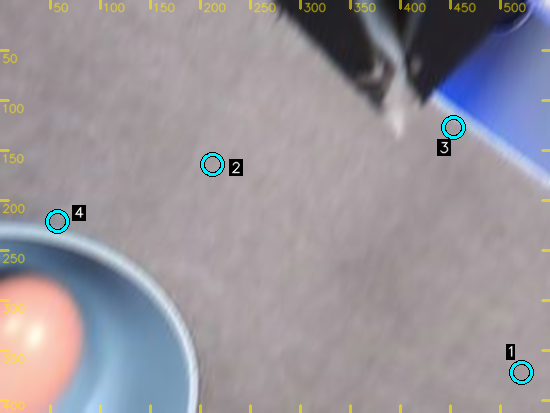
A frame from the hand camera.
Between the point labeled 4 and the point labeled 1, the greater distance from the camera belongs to the point labeled 1.
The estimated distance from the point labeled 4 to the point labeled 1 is 213mm.
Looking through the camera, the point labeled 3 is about 372mm away.
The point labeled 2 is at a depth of 359mm.
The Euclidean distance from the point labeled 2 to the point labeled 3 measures 97mm.
